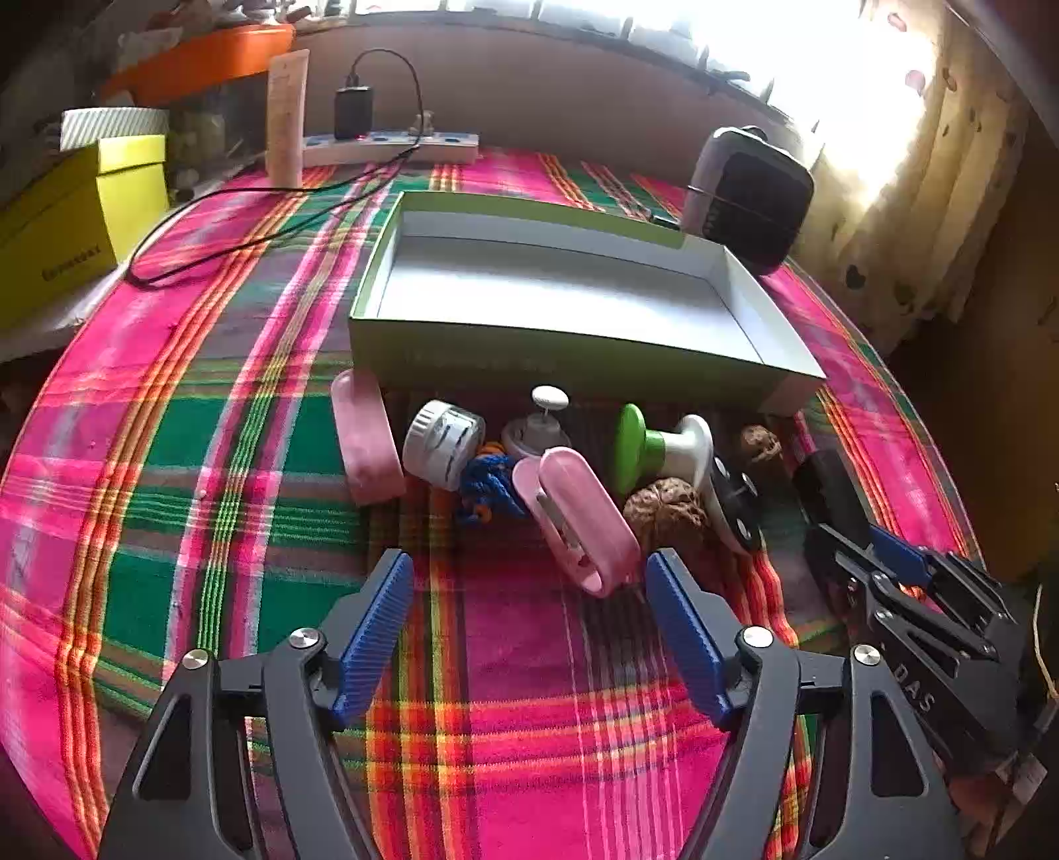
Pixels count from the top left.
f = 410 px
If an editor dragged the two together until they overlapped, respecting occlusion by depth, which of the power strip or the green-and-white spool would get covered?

The power strip.

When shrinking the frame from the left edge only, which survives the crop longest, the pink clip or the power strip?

The pink clip.

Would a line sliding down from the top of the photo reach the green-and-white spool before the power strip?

No.

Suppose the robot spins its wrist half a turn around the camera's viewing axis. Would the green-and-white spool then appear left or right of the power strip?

Left.

